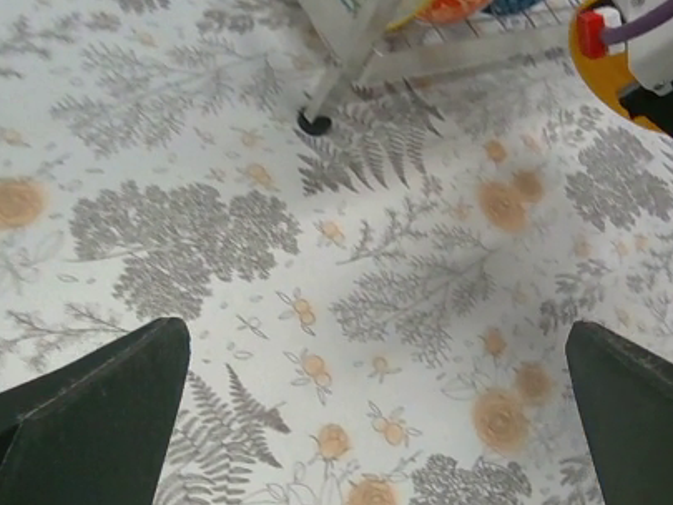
> Tell me the distance from the camera to the spot at (117,198). [inches] Return JSON.
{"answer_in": 14.8}
> distance camera the spot at (502,278)
[inches] Return JSON.
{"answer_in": 18.3}
> Range to the spot at (652,75) in inches? Return JSON.
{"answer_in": 11.6}
> As seen in the photo, which lies farther from the camera: the spot at (441,228) or the spot at (333,394)? Return JSON.
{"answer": "spot at (441,228)"}
